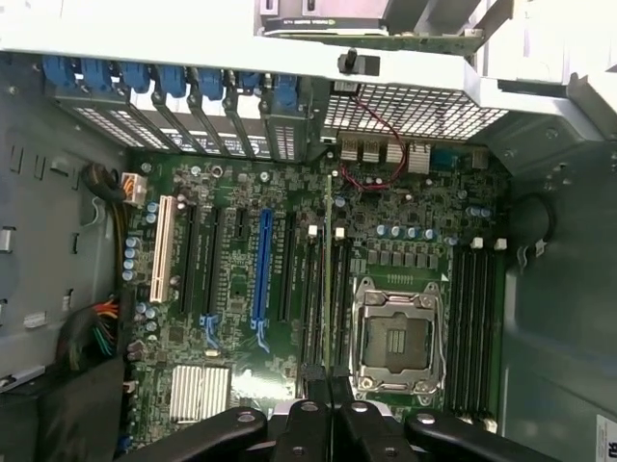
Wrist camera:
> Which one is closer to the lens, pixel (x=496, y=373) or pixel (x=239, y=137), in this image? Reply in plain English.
Pixel (x=239, y=137) is closer.
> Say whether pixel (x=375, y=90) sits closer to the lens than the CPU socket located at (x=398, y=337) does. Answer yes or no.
yes
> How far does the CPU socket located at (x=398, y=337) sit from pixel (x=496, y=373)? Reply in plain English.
I get 9.0 centimetres.
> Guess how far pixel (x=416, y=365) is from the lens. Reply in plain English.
It's roughly 31.5 centimetres from the lens.
